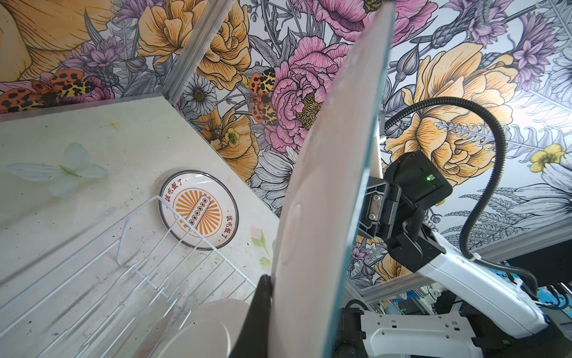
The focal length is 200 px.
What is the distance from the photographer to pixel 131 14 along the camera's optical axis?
395 mm

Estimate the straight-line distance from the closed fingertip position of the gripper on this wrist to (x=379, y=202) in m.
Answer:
0.18

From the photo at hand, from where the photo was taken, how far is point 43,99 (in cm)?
38.7

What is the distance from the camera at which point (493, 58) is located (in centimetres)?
44.9

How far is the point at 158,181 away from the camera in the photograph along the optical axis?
1.510 ft

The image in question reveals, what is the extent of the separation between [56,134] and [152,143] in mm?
163

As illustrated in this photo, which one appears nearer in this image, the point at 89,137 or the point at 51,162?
the point at 51,162

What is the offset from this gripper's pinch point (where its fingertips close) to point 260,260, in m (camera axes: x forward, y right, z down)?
(0.445, -0.048, 0.170)

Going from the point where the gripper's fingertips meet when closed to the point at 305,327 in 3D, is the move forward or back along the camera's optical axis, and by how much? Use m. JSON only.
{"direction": "back", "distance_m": 0.046}

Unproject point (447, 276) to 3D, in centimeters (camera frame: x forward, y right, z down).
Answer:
(31.5, 26.5, 15.3)

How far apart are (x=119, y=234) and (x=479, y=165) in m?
0.85

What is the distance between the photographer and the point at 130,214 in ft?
1.16

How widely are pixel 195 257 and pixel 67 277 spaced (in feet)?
0.61

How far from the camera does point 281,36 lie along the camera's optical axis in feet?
1.77

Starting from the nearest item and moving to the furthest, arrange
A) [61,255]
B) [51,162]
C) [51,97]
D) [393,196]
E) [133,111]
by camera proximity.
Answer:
[393,196]
[61,255]
[51,162]
[51,97]
[133,111]

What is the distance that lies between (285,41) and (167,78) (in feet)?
1.27

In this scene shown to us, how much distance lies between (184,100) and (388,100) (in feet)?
2.09

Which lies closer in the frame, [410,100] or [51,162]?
[51,162]

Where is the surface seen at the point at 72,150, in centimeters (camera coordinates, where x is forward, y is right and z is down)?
(37.6, -38.7, -3.7)

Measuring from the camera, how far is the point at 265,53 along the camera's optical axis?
56.8cm

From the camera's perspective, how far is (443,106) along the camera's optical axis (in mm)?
508

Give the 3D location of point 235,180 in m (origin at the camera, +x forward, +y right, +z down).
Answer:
(0.646, -0.140, 0.025)

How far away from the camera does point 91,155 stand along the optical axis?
39.3 centimetres

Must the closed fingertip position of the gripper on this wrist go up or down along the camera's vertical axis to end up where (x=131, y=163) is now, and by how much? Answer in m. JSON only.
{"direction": "up", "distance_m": 0.068}

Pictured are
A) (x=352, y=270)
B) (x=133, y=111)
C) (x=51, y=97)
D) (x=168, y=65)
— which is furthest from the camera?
(x=352, y=270)

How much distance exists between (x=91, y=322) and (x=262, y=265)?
1.110ft

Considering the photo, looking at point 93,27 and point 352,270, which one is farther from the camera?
point 352,270
